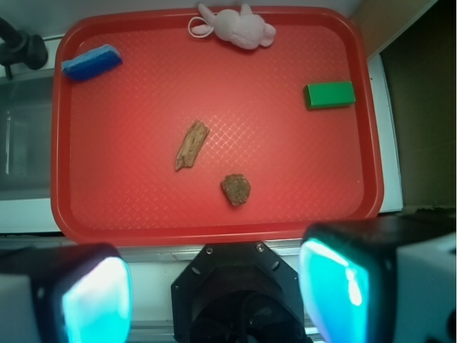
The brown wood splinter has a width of 24 millimeters.
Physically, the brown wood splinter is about 65 millimeters in length.
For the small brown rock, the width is 32 millimeters.
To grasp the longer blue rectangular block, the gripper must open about 30 millimeters.
